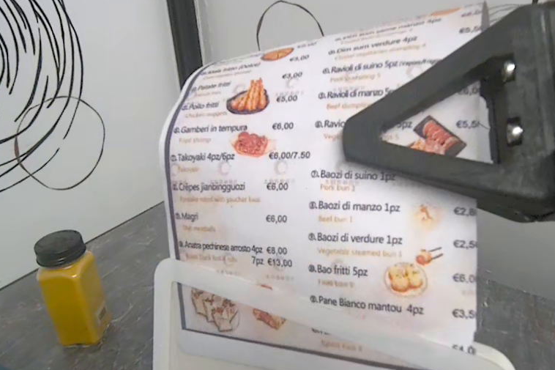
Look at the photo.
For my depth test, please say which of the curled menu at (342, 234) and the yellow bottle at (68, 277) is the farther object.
yellow bottle
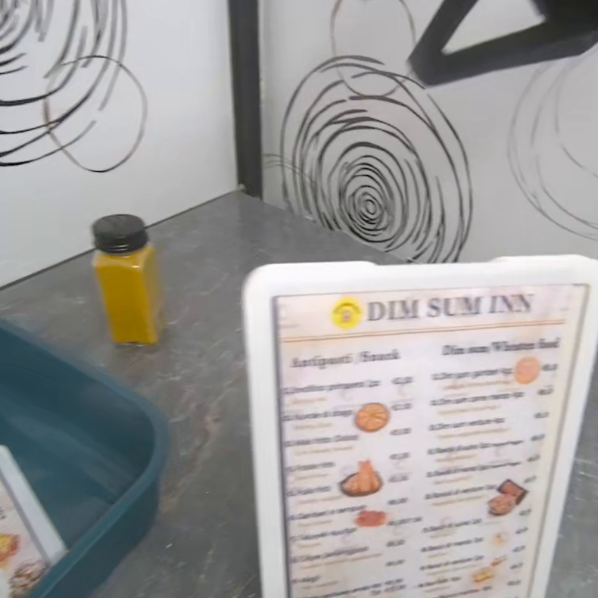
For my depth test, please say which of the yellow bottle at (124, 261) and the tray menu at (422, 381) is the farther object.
yellow bottle
